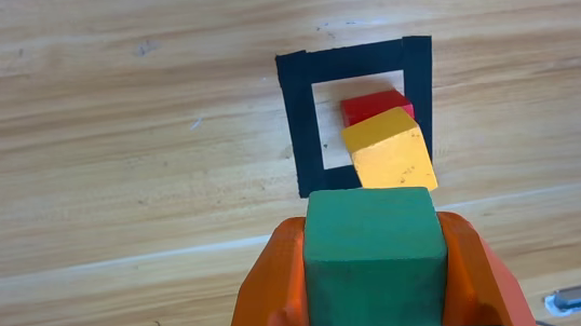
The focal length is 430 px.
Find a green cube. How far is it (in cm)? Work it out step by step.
Location: (375, 246)
Edges: (305, 267), (446, 263)
Size in pixels = sqrt((446 - 305)^2 + (267 - 263)^2) = 141 px
Real size ≈ 4.0 cm
Distance from the camera = focal length * real size / size in pixels = 430 * 4.0 / 141 = 12.2 cm
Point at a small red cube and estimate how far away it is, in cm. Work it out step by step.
Location: (356, 109)
Edges: (341, 111), (411, 103)
Size in pixels = sqrt((411 - 341)^2 + (111 - 103)^2) = 70 px
Real size ≈ 4.5 cm
Distance from the camera = focal length * real size / size in pixels = 430 * 4.5 / 70 = 27.6 cm
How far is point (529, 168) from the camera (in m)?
0.335
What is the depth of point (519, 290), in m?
0.105
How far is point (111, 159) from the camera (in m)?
0.286
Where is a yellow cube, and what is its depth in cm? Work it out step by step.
Location: (387, 149)
Edges: (356, 171), (424, 144)
Size in pixels = sqrt((424 - 356)^2 + (171 - 144)^2) = 73 px
Real size ≈ 3.9 cm
Distance from the camera = focal length * real size / size in pixels = 430 * 3.9 / 73 = 23.0 cm
